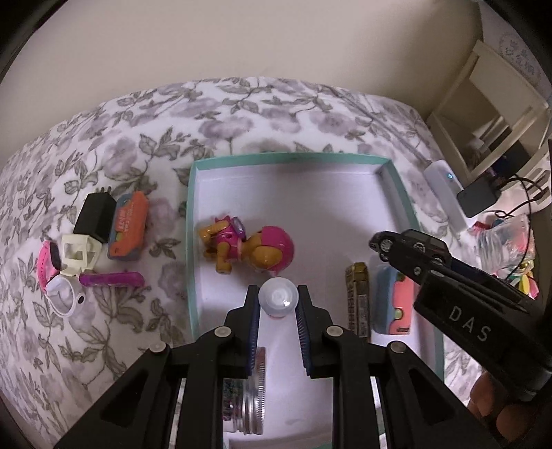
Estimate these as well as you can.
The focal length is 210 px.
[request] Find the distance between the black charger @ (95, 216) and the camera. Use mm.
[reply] about 163 millimetres
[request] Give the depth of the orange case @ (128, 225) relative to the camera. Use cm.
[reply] about 17.1 centimetres
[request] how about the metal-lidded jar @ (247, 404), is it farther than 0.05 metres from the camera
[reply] yes
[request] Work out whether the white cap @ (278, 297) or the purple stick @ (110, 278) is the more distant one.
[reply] the purple stick
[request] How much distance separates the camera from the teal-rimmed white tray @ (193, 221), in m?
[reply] about 0.180 metres
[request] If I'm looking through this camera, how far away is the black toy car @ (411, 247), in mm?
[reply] about 124 millimetres
